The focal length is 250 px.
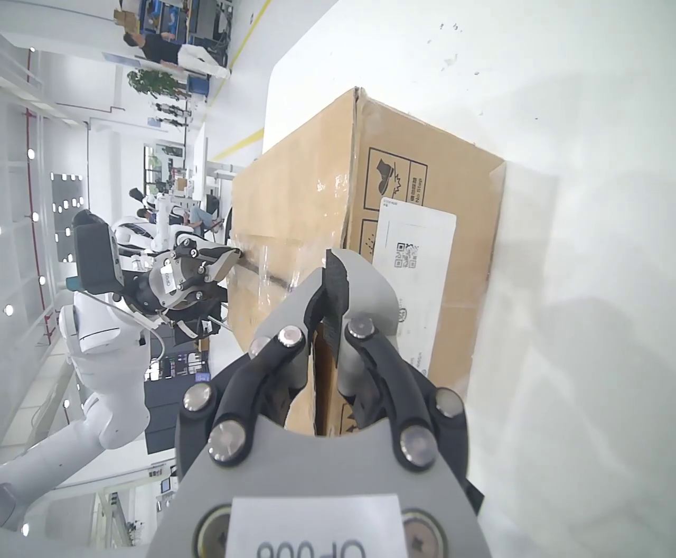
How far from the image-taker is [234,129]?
3486 millimetres

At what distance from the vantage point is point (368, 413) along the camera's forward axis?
78mm

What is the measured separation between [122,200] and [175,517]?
7780 millimetres

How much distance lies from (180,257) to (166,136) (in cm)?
736.9

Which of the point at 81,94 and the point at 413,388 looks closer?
the point at 413,388

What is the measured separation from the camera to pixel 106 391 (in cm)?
41.4

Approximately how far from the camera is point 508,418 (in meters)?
0.204

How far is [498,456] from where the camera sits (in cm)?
20.9

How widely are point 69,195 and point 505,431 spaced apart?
8328 mm

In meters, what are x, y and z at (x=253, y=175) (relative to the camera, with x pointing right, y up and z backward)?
(-0.083, 0.099, -0.273)

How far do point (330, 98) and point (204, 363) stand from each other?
18.488 ft

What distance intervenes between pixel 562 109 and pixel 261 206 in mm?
260

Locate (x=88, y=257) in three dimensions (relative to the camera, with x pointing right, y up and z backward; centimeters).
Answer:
(-23.5, 0.9, -23.4)

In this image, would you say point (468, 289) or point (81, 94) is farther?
point (81, 94)

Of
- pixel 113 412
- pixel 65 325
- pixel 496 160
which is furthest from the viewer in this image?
pixel 113 412

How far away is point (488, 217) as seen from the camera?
0.200 metres

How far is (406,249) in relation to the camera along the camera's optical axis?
0.525 ft

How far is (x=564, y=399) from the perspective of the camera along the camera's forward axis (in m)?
0.170

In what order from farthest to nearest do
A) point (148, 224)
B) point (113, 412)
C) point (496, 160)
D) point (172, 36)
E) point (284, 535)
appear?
point (172, 36) > point (148, 224) > point (113, 412) > point (496, 160) > point (284, 535)

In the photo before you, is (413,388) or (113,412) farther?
(113,412)

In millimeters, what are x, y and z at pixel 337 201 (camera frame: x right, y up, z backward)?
(4, 37, -141)

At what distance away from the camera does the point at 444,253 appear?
180 millimetres

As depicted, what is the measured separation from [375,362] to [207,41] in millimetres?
5696
